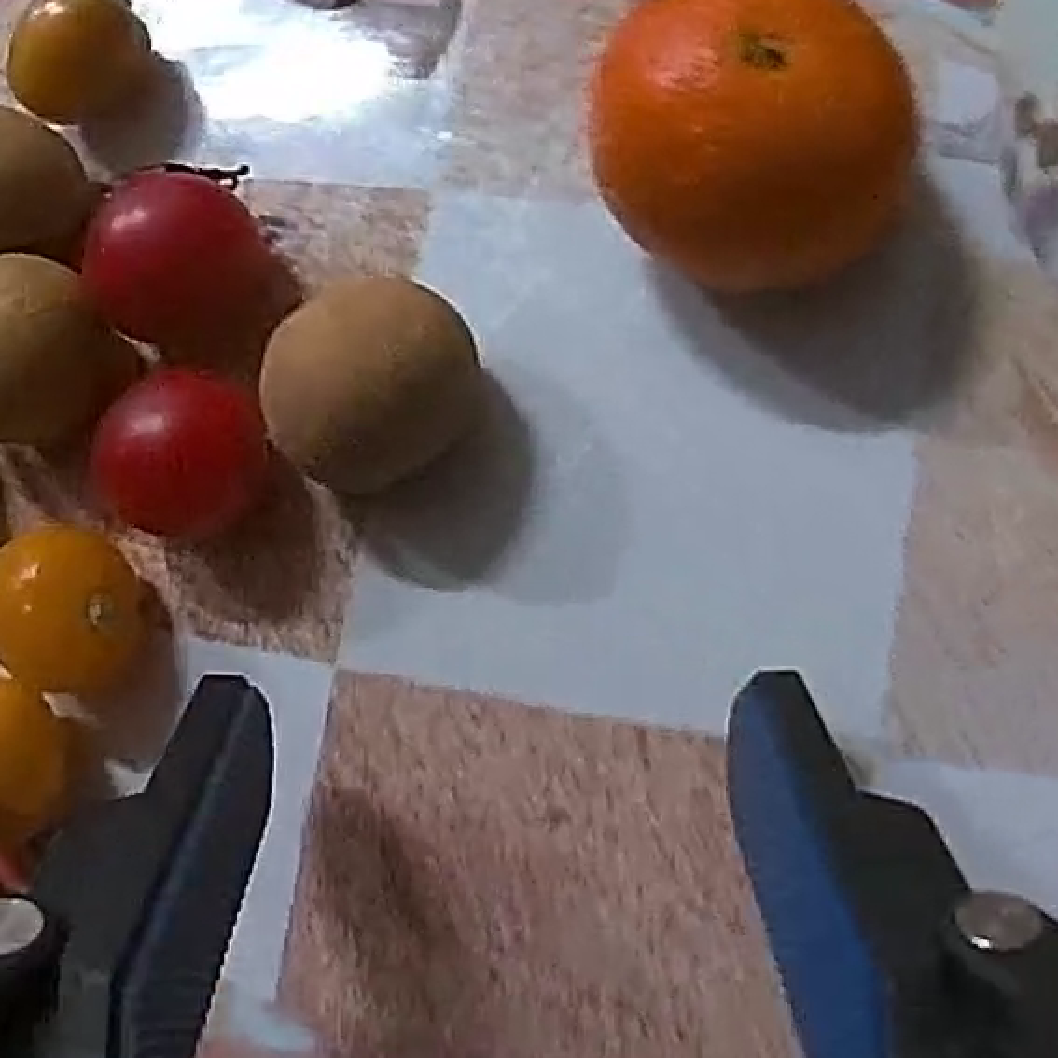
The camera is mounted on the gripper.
Prompt: From the camera, which is not to the right of the other, the brown fruit at <19, 351> or the tan round fruit at <372, 368>?
Response: the brown fruit

Prompt: Which way, right or left, is the wrong direction to pan the camera to centre the brown fruit at <19, 351>?
Response: right

